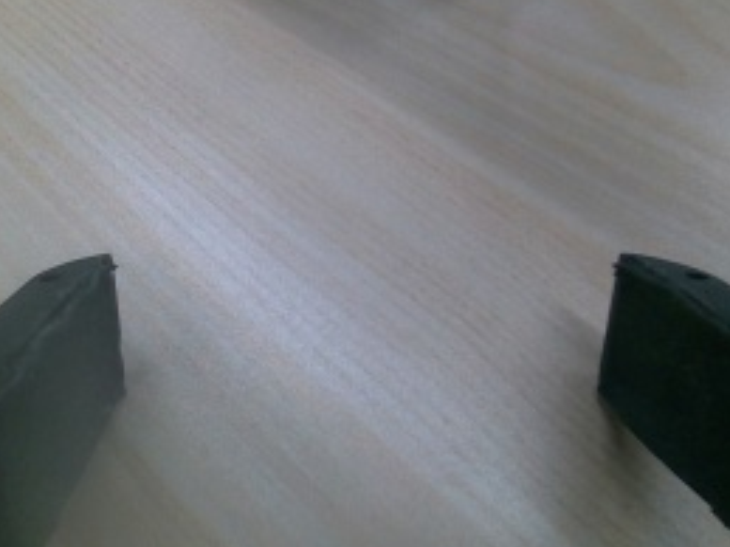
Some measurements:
Along the viewing direction, how far away is the bare wooden table at (x=274, y=128)? 12.5 cm
I want to know how far the spot at (x=567, y=314) is from the camera. 11.1 cm
camera to the spot at (x=207, y=26) distance pls 13.7 cm
What's the camera depth reading for the spot at (x=410, y=486)? 9.6 cm
For this image, determine the depth of the spot at (x=85, y=382). 7.7 cm
For the log: distance between the bare wooden table at (x=274, y=128) and the spot at (x=567, y=314)? 6.7 cm
What's the 3D distance the spot at (x=410, y=486) to the spot at (x=463, y=69)? 8.8 cm
How far into the scene is the spot at (x=570, y=401), counting from the camera? 10.4 cm
